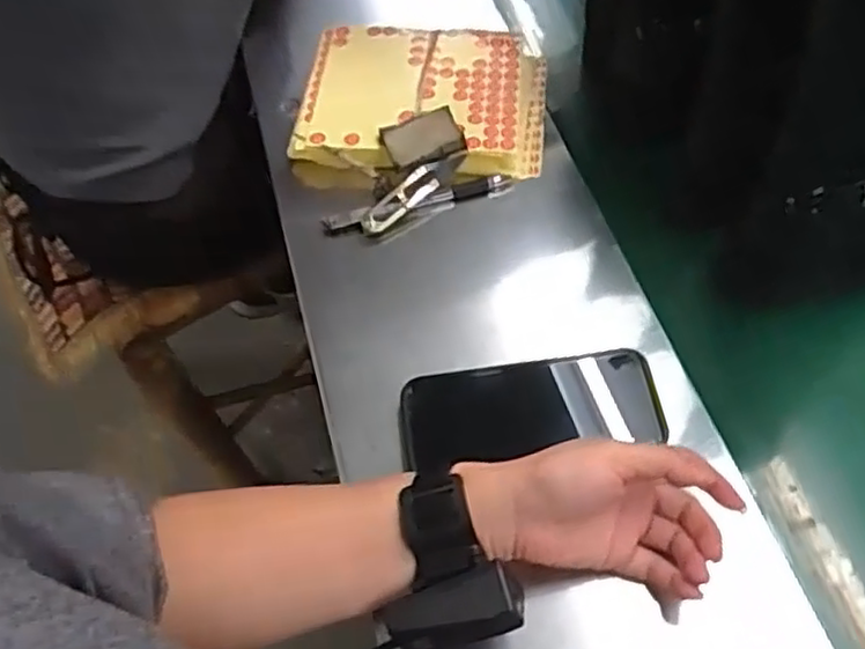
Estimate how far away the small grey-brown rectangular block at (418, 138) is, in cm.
62.6
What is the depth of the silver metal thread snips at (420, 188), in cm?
61.2
